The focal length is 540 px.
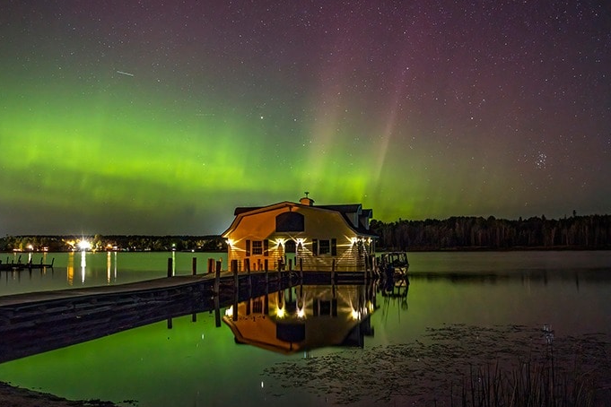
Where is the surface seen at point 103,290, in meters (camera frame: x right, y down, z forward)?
(-9.68, 4.17, 26.19)

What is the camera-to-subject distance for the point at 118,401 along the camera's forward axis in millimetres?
11796

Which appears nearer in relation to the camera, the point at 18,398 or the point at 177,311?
the point at 18,398

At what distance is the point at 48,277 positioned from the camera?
63069mm

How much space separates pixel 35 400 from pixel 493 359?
38.5 feet

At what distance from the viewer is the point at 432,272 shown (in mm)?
65880

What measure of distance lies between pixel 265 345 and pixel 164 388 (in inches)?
241

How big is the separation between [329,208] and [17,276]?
141ft

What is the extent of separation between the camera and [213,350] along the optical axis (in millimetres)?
17755

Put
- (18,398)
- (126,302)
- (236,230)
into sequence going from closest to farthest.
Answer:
(18,398) < (126,302) < (236,230)

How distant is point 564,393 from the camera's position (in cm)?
884

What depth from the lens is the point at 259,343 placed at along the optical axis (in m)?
19.2

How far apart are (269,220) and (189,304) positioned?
1327 cm

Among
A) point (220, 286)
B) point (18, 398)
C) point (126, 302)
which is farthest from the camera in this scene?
point (220, 286)

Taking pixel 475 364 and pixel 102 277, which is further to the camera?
pixel 102 277

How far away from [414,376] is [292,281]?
30.4 metres

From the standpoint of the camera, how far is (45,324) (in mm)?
20397

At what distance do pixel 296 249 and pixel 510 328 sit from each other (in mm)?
24311

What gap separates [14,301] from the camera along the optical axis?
19.8 meters

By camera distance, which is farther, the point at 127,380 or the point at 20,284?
the point at 20,284

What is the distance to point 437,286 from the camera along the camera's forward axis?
145ft

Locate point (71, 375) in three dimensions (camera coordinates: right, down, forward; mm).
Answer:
(-6088, 4480, 14255)

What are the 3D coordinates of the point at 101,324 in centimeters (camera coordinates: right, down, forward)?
(-851, 510, 2285)
